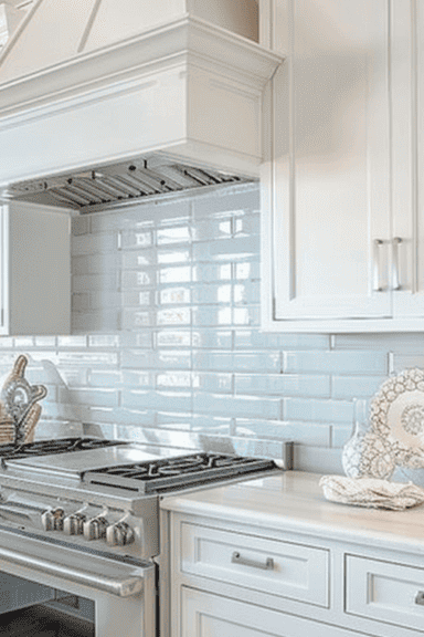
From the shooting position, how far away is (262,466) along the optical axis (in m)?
2.60

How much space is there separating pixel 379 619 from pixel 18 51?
2.10 metres

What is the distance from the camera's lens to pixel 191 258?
2.98 meters

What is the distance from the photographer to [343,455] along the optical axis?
2373mm

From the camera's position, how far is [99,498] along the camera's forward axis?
7.23 ft

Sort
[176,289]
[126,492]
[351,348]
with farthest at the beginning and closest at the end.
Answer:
1. [176,289]
2. [351,348]
3. [126,492]

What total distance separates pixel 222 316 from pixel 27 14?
3.99ft

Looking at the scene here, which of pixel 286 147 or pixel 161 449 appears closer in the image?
pixel 286 147

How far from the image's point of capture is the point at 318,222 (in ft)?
7.61

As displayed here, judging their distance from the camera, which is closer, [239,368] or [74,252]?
[239,368]

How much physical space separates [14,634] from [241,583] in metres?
0.92

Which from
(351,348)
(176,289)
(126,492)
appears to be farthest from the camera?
(176,289)

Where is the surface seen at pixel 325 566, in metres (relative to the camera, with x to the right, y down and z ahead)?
(0.26, 0.57, 1.87)

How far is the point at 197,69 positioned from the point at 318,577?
1.36m

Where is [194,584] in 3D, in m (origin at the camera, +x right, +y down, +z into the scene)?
(-0.04, 0.70, 2.10)

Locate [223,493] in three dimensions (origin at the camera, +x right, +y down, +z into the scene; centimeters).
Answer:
(3, 48, 223)

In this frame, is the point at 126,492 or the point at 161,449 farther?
the point at 161,449

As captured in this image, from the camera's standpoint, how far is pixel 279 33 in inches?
95.5

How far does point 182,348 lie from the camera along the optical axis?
9.85ft

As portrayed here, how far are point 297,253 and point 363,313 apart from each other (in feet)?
0.91

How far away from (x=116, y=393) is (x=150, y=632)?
1.24m

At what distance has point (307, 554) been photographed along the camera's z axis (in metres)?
1.90

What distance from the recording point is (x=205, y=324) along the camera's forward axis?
2932 mm
